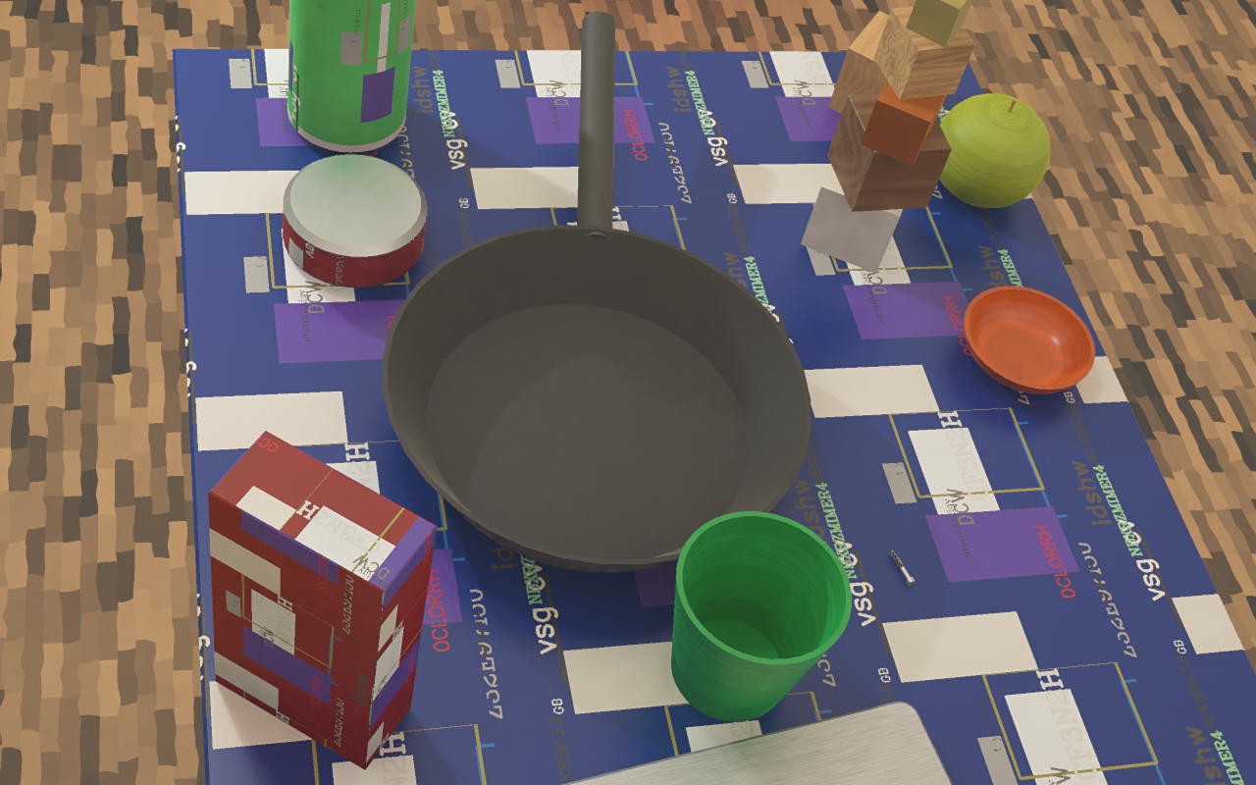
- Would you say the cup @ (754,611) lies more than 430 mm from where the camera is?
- Yes.
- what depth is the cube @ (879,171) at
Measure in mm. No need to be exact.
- Roughly 1012 mm.
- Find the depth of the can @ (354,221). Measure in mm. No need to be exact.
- Roughly 985 mm.
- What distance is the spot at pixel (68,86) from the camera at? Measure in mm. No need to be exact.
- Roughly 2195 mm.
